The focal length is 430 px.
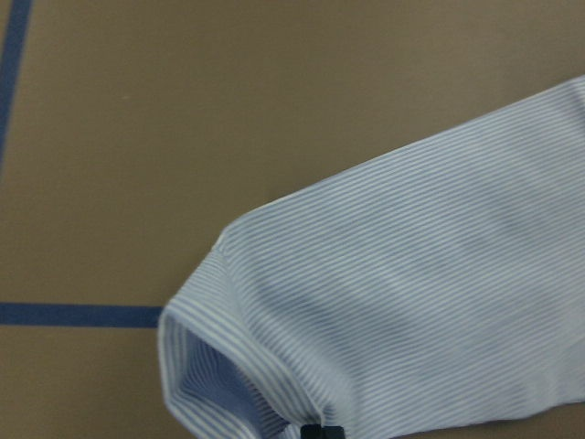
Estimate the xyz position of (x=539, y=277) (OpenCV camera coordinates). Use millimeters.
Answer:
(132, 30, 228)

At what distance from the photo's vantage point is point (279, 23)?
232mm

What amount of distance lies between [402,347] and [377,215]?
66mm

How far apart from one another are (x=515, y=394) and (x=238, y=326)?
149mm

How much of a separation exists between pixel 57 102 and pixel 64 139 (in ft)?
0.06

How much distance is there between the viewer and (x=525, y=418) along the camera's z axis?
8.53 inches

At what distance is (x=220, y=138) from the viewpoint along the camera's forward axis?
0.22 meters

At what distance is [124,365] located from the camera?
19.5 centimetres

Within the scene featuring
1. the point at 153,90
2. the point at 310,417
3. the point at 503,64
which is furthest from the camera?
the point at 503,64

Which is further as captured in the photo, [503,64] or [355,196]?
[503,64]

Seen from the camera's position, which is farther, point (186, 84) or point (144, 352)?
point (186, 84)

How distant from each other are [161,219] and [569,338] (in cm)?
22.1

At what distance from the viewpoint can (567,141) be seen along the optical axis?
0.24 meters

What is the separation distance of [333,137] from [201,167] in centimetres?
7.1

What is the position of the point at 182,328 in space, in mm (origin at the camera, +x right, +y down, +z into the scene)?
(-46, 45, 178)

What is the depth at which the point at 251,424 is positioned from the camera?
0.594 ft

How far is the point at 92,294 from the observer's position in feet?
0.65

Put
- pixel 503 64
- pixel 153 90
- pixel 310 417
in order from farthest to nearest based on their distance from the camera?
pixel 503 64, pixel 153 90, pixel 310 417

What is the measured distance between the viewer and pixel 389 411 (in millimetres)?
203

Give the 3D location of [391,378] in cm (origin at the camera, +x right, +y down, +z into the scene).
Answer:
(4.8, 7.6, 20.6)

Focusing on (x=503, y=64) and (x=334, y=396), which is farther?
(x=503, y=64)

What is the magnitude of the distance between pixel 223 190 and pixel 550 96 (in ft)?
0.65

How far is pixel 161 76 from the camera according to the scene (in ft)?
0.72
